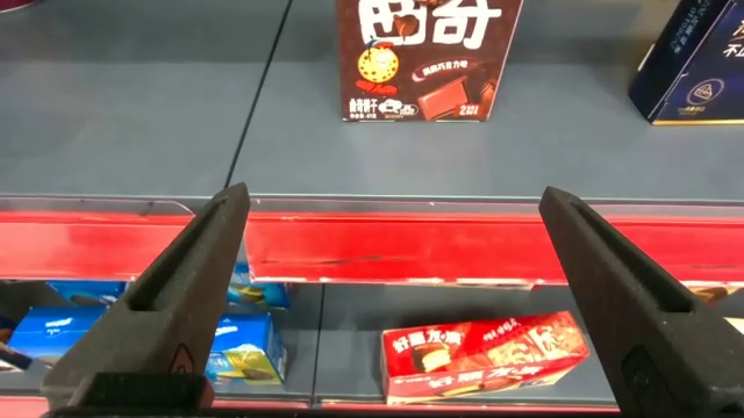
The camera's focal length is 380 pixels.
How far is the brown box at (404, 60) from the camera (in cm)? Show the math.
Real size ~ 8.9 cm
Edge pixels: (341, 60), (505, 60)
Apparent size = 505 - 341 = 164 px
Depth = focal length * real size / apparent size = 380 * 8.9 / 164 = 20.6 cm
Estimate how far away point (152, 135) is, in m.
0.233
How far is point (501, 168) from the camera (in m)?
0.213
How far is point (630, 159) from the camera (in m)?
0.217
